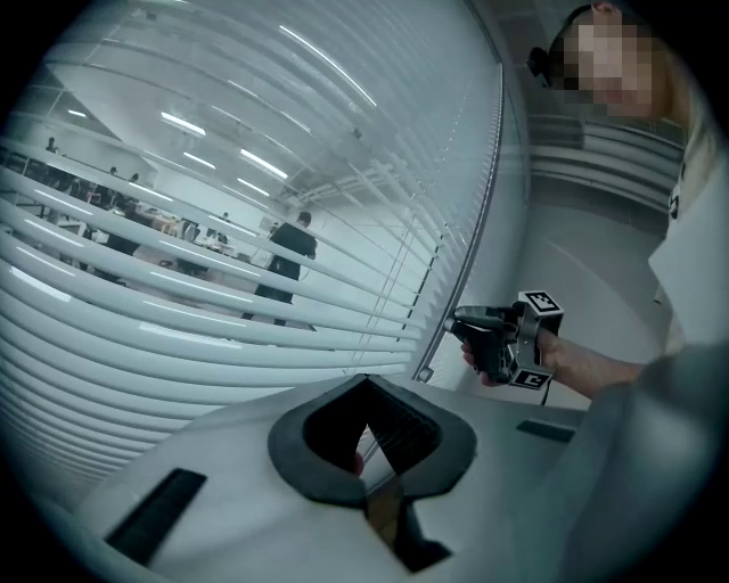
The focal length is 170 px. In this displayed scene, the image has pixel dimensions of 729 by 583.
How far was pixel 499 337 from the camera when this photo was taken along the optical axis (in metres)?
0.22

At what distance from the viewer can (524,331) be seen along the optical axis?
0.653ft

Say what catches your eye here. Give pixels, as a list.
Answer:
- standing person (289, 246)
